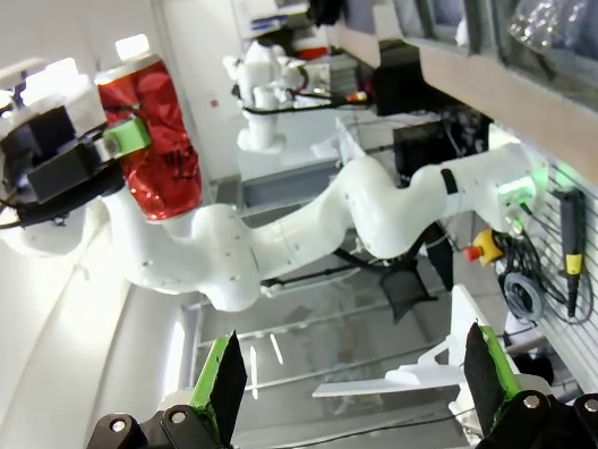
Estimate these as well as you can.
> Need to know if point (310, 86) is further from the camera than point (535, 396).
Yes
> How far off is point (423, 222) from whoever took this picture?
The estimated depth of point (423, 222) from the camera is 776 mm.
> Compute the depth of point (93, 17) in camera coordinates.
The z-distance from the camera to point (93, 17) is 2904 mm.
